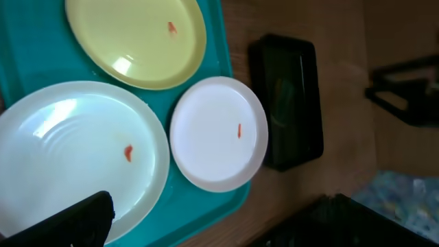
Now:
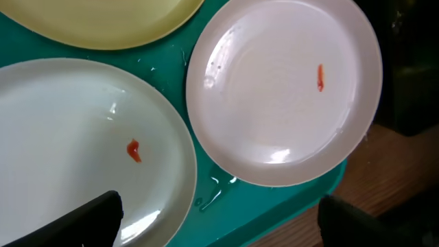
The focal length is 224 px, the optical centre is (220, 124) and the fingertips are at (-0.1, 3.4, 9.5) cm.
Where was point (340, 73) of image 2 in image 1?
[248, 130]
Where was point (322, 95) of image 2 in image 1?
[238, 141]
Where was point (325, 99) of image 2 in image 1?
[240, 144]
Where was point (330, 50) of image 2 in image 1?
[244, 117]
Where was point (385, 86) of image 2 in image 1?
[269, 142]
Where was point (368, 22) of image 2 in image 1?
[262, 107]
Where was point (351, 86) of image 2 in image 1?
[253, 138]
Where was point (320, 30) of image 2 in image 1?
[240, 105]
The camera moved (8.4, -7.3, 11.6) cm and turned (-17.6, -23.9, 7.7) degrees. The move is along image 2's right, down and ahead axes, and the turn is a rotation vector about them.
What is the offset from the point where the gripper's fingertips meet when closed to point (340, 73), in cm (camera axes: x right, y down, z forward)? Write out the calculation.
Same point in image 1: (248, 130)
Lens distortion: small
Corrected for the turn = (248, 130) rotated by (17.6, 23.9, -7.7) degrees = (355, 42)
Parallax in y = 42 - 73 = -31 px
Pixels from centre = 42 - 124 = -82 px
Depth = (focal length * move down - pixels from centre * move ahead) / parallax = (224 * (-7.3) - (-82) * 11.6) / (-31) = (-1635.2 - (-951.2)) / (-31) = -684 / (-31) = 22.1 cm
Right of the camera ≈ 12.0 cm
Down from the camera ≈ -5.1 cm
From the fingertips = (right, down, depth) - fingertips = (12.0, -5.1, 22.1) - (-0.1, 3.4, 9.5) = (12.1, -8.5, 12.6) cm
Between the fingers? no
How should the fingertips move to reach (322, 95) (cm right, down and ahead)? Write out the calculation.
Same point in image 1: (238, 141)
Lens distortion: small
Corrected for the turn = (238, 141) rotated by (17.6, 23.9, -7.7) degrees = (342, 58)
Parallax in y = 58 - 95 = -37 px
Pixels from centre = 58 - 124 = -66 px
Depth = (focal length * move down - pixels from centre * move ahead) / parallax = (224 * (-7.3) - (-66) * 11.6) / (-37) = (-1635.2 - (-765.6)) / (-37) = -869.6 / (-37) = 23.5 cm
Right of the camera ≈ 10.9 cm
Down from the camera ≈ -3.0 cm
From the fingertips = (right, down, depth) - fingertips = (10.9, -3.0, 23.5) - (-0.1, 3.4, 9.5) = (11.0, -6.4, 14.0) cm
Between the fingers? no
